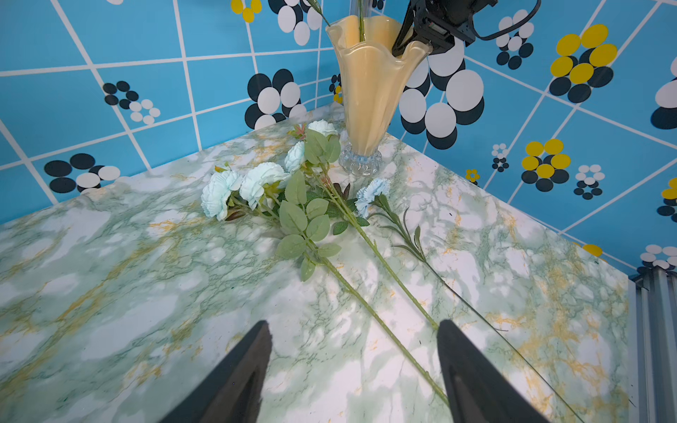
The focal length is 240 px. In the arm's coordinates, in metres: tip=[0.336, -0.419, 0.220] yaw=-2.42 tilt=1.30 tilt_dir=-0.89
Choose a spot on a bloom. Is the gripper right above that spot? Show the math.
Bloom: at (224, 182)
Spot straight below the gripper: (323, 414)
Offset right in the image ≈ -0.170 m
Offset up in the image ≈ 0.239 m
Image right, in the arm's axes = (cos(yaw), sin(yaw)) = (cos(-2.42), sin(-2.42)) = (-0.751, -0.661)
Image up, in the arm's axes = (-sin(yaw), cos(yaw)) = (0.661, -0.751)
Move = offset right × image right + offset up × image up = -0.170 × (-0.751, -0.661) + 0.239 × (0.661, -0.751) = (0.286, -0.067) m
Goal = tip + move = (0.336, -0.419) + (0.286, -0.067) = (0.622, -0.486) m
Length of the move = √(0.286² + (-0.067)²) = 0.294 m
Lined up (within 0.02 m)? 0.294 ≥ 0.02, so no
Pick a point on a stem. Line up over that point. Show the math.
Stem: at (325, 262)
Spot straight below the gripper: (323, 414)
Offset right in the image ≈ -0.010 m
Offset up in the image ≈ 0.150 m
Image right, in the arm's axes = (cos(yaw), sin(yaw)) = (cos(-2.42), sin(-2.42)) = (-0.751, -0.661)
Image up, in the arm's axes = (-sin(yaw), cos(yaw)) = (0.661, -0.751)
Move = offset right × image right + offset up × image up = -0.010 × (-0.751, -0.661) + 0.150 × (0.661, -0.751) = (0.107, -0.106) m
Goal = tip + move = (0.336, -0.419) + (0.107, -0.106) = (0.443, -0.525) m
Length of the move = √(0.107² + (-0.106)²) = 0.151 m
Lined up before moving (within 0.02 m)? 0.151 ≥ 0.02, so no
